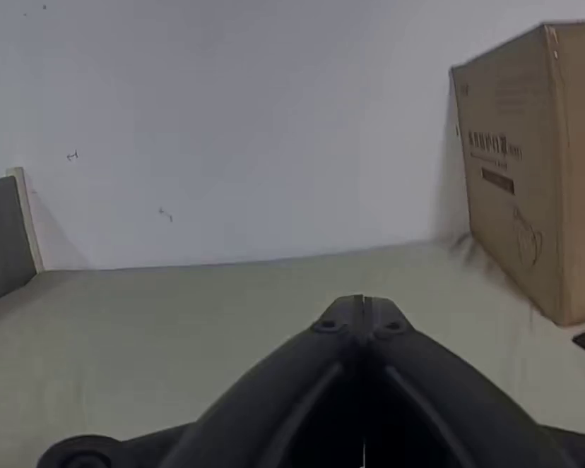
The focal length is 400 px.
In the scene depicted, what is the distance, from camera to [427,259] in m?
1.001

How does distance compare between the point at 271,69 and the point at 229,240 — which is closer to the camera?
the point at 271,69

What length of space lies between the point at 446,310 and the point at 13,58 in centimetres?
162.5

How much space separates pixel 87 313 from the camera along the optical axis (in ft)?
3.163

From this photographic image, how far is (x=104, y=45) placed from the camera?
1.141 metres

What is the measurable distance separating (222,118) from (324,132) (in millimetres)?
309

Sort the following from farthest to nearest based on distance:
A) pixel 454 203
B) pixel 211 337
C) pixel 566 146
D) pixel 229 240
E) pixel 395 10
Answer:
pixel 229 240
pixel 454 203
pixel 395 10
pixel 211 337
pixel 566 146

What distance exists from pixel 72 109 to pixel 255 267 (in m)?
0.815

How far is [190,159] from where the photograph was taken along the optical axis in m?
1.198

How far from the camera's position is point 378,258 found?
1088 millimetres

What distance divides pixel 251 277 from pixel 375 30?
776 millimetres

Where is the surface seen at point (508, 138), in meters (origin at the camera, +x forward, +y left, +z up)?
(0.690, -0.420, 0.174)

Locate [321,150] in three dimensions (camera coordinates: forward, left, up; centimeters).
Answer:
(113.5, -8.1, 23.8)

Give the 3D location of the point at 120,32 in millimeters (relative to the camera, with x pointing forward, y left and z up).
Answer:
(1121, 583, 609)

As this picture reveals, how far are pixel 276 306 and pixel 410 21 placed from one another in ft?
2.786

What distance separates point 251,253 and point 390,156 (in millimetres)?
512

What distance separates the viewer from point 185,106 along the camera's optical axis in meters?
1.156

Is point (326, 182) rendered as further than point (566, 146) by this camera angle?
Yes

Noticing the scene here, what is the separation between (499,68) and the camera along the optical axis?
26.08 inches

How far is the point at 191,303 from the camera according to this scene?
96.9 centimetres

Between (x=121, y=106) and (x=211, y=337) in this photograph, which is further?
(x=121, y=106)

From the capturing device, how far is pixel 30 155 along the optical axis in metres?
1.288

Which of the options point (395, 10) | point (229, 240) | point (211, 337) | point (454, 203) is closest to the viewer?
point (211, 337)
